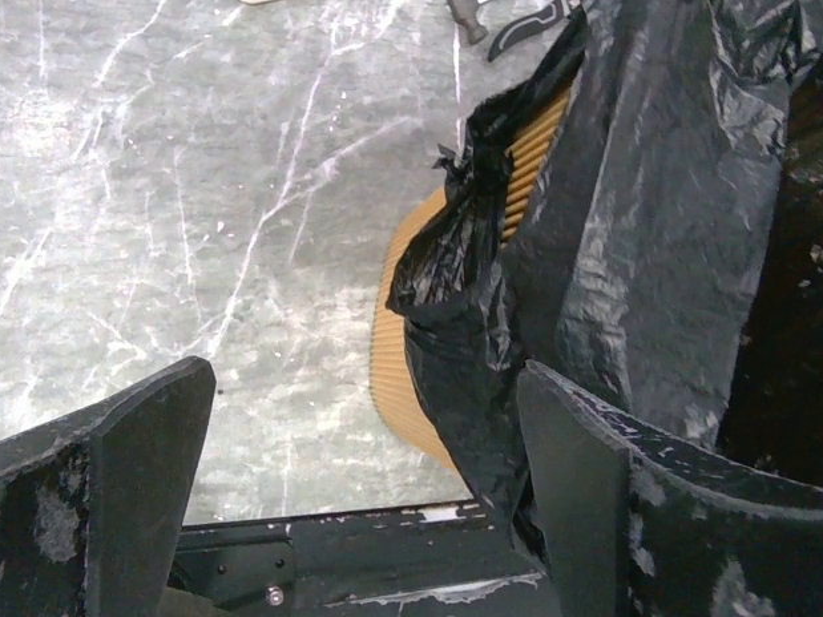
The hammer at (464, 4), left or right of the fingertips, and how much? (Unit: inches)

Something like 2.7 inches to the right.

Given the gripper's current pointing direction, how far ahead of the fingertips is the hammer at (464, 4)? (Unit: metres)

Approx. 0.425 metres.

